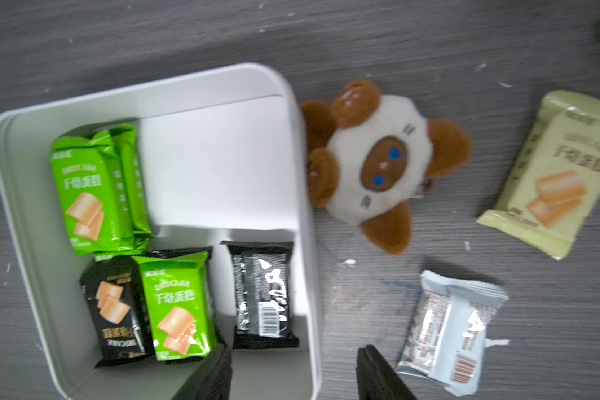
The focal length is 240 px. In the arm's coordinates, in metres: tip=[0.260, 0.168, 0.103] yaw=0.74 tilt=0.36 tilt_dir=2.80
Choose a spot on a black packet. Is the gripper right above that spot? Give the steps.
Black packet: at (259, 259)
Where the gripper would land: (315, 308)
Offset right in the picture ≈ -0.047 m
Offset up in the picture ≈ 0.011 m
Picture right, in the arm's axes = (cos(yaw), sin(yaw)) = (cos(0.74), sin(0.74)) = (0.738, 0.674)
Picture up, in the arm's axes = (-sin(yaw), cos(yaw)) = (-0.674, 0.738)
Move = offset right × picture right + offset up × picture up = -0.047 × (0.738, 0.674) + 0.011 × (-0.674, 0.738) = (-0.042, -0.024) m
Goal = tip + move = (0.260, 0.168) + (-0.042, -0.024) = (0.218, 0.144) m
Distance to move = √((-0.042)² + (-0.024)²) = 0.048 m
Lined up (within 0.02 m)? 0.048 ≥ 0.02, so no
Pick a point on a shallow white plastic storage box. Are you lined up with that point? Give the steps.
Shallow white plastic storage box: at (218, 122)
Where the gripper would land: (315, 308)
Offset right in the picture ≈ -0.079 m
Offset up in the picture ≈ 0.102 m
Picture right, in the arm's axes = (cos(yaw), sin(yaw)) = (cos(0.74), sin(0.74)) = (0.738, 0.674)
Picture up, in the arm's axes = (-sin(yaw), cos(yaw)) = (-0.674, 0.738)
Move = offset right × picture right + offset up × picture up = -0.079 × (0.738, 0.674) + 0.102 × (-0.674, 0.738) = (-0.127, 0.022) m
Goal = tip + move = (0.260, 0.168) + (-0.127, 0.022) = (0.133, 0.190) m
Distance to move = √((-0.127)² + 0.022²) = 0.129 m
Lined up (within 0.02 m)? 0.129 ≥ 0.02, so no
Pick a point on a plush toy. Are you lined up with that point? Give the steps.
Plush toy: at (376, 149)
Where the gripper would land: (315, 308)
Offset right in the picture ≈ 0.030 m
Offset up in the picture ≈ 0.079 m
Picture right, in the arm's axes = (cos(yaw), sin(yaw)) = (cos(0.74), sin(0.74)) = (0.738, 0.674)
Picture up, in the arm's axes = (-sin(yaw), cos(yaw)) = (-0.674, 0.738)
Move = offset right × picture right + offset up × picture up = 0.030 × (0.738, 0.674) + 0.079 × (-0.674, 0.738) = (-0.031, 0.079) m
Goal = tip + move = (0.260, 0.168) + (-0.031, 0.079) = (0.229, 0.247) m
Distance to move = √((-0.031)² + 0.079²) = 0.085 m
Lined up (within 0.02 m)? 0.085 ≥ 0.02, so no
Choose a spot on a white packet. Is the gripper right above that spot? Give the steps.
White packet: at (458, 307)
Where the gripper would land: (315, 308)
Offset right in the picture ≈ 0.089 m
Offset up in the picture ≈ -0.014 m
Picture right, in the arm's axes = (cos(yaw), sin(yaw)) = (cos(0.74), sin(0.74)) = (0.738, 0.674)
Picture up, in the arm's axes = (-sin(yaw), cos(yaw)) = (-0.674, 0.738)
Move = offset right × picture right + offset up × picture up = 0.089 × (0.738, 0.674) + (-0.014) × (-0.674, 0.738) = (0.075, 0.050) m
Goal = tip + move = (0.260, 0.168) + (0.075, 0.050) = (0.335, 0.218) m
Distance to move = √(0.075² + 0.050²) = 0.090 m
Lined up (within 0.02 m)? 0.090 ≥ 0.02, so no
